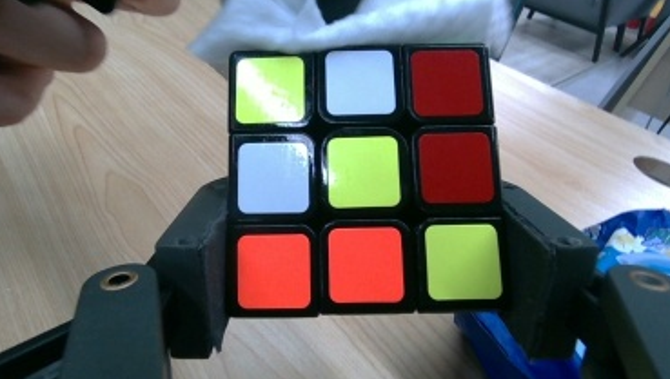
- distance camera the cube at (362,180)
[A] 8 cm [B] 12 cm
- [A] 8 cm
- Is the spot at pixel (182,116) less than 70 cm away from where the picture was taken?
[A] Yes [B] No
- [A] Yes
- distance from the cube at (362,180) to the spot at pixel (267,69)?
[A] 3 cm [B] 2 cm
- [A] 3 cm
